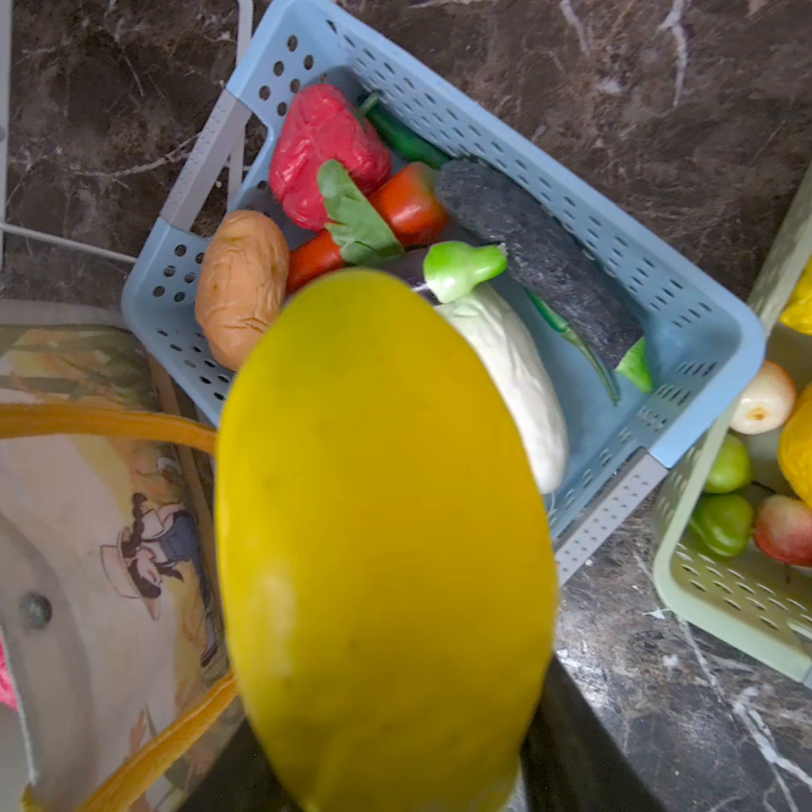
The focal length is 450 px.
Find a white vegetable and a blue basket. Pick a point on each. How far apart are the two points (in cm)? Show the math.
White vegetable: pixel (482, 317), depth: about 24.9 cm
Blue basket: pixel (310, 43), depth: about 26.4 cm
Difference in the image plane: about 18.1 cm
Depth difference = 26.4 - 24.9 = 1.5 cm
Total distance = sqrt(difference in the image plane^2 + depth difference^2) = sqrt(18.1^2 + 1.5^2) = 18.2 cm
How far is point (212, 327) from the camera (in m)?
0.27
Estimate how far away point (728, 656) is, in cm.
26.1
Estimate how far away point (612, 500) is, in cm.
19.8
